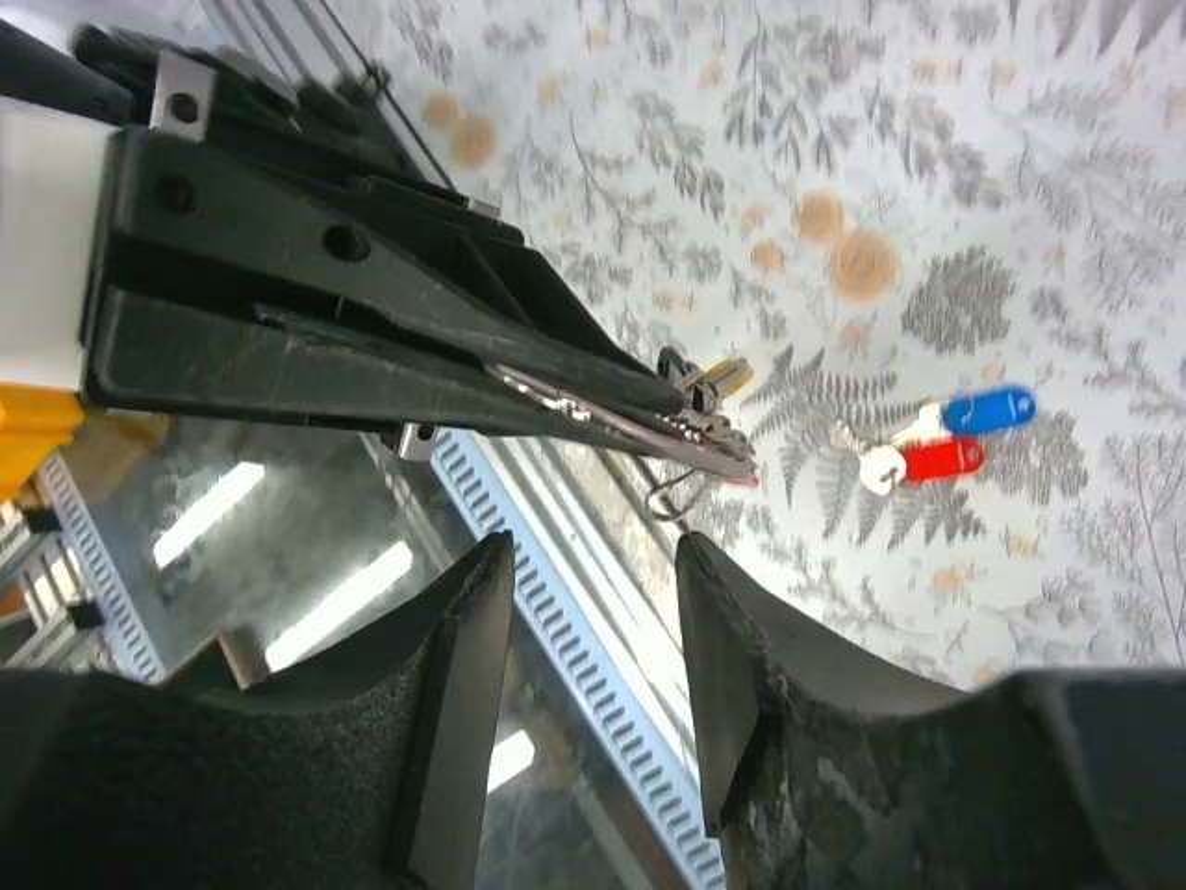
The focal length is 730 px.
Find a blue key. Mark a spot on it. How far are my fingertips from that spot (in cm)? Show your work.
Where the fingertips would meet: pixel (596, 544), depth ≈ 14.9 cm
Blue key: pixel (994, 408), depth ≈ 40.5 cm
Forward = object depth - fingertip depth = 40.5 - 14.9 = 25.6 cm
Right of the fingertips ≈ 22.3 cm
Down from the fingertips ≈ -4.4 cm
Distance = √(forward² + right² + down²) = √(25.6² + 22.3² + (-4.4)²) = 34.2 cm
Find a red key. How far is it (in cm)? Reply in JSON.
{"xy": [957, 455], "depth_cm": 40.5}
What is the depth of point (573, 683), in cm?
50.2
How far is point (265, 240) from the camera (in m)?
0.150
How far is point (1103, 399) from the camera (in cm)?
39.1
